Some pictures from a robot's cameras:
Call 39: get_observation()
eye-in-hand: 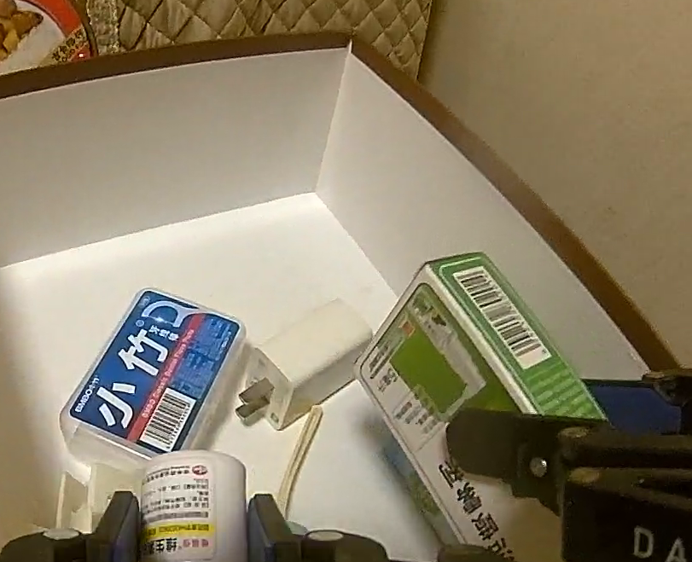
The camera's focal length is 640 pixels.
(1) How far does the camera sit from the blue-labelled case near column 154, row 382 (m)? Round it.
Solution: 0.25
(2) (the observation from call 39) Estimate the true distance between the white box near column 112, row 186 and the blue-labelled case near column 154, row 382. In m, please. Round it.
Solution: 0.12
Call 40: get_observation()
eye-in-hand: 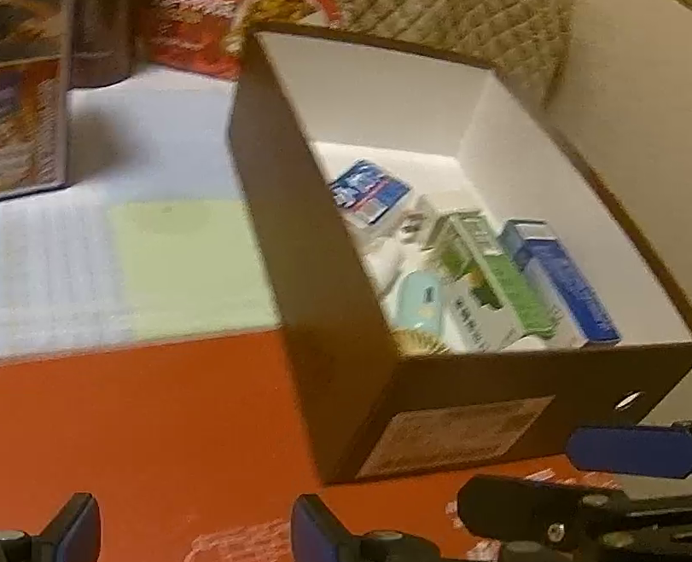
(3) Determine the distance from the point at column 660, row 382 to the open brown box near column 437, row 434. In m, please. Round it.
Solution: 0.17
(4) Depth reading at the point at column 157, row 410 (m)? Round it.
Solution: 0.34
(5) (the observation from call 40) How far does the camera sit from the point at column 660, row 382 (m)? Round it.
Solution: 0.38
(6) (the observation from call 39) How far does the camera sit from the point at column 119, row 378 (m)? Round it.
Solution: 0.25
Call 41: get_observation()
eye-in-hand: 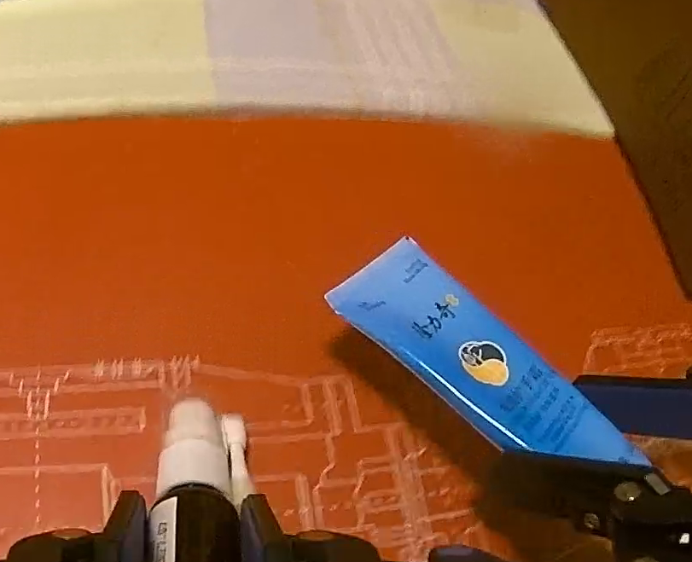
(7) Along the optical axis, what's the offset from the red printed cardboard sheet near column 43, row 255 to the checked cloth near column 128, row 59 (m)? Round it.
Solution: 0.08
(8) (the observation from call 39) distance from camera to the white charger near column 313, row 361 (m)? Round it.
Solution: 0.27
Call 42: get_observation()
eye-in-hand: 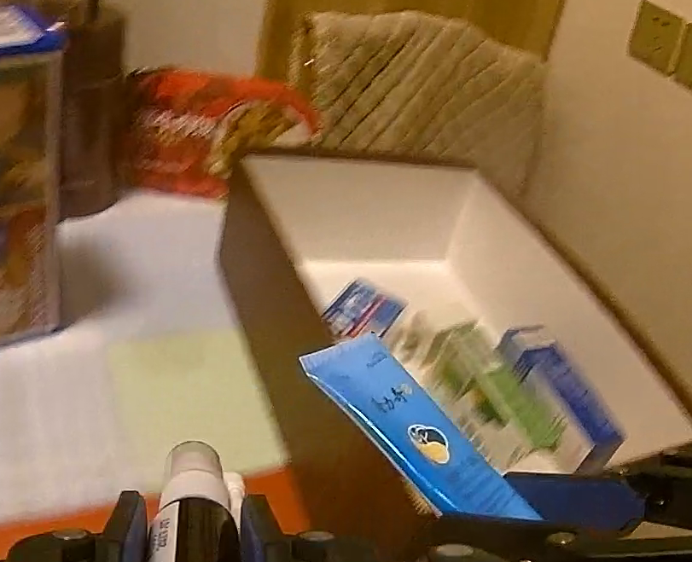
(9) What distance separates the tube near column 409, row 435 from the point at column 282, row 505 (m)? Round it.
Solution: 0.20
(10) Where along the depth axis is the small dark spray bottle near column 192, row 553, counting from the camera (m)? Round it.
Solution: 0.11
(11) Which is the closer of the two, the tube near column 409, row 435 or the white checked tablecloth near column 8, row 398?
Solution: tube
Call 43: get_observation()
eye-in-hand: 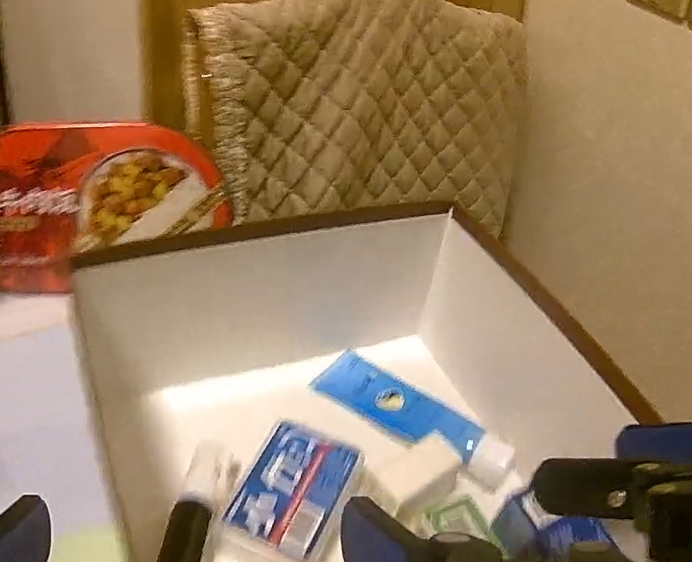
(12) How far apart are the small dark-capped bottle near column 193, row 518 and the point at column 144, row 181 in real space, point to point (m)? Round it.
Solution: 0.24
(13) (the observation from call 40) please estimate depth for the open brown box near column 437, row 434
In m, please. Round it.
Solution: 0.33
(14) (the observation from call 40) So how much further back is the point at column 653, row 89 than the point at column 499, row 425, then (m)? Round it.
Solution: 0.50
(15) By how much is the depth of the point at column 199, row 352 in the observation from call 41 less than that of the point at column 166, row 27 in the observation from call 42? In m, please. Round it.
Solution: 0.74
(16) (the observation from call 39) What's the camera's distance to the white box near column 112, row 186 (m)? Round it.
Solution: 0.31
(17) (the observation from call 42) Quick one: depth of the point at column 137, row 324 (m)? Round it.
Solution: 0.47
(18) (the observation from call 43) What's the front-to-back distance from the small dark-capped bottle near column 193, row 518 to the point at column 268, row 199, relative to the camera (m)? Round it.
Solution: 0.29
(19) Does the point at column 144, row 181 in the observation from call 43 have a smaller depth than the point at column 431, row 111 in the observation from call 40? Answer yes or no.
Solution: Yes.
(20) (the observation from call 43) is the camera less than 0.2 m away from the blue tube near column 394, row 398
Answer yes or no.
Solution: No.
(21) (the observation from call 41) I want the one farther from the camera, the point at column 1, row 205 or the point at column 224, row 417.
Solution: point at column 1, row 205
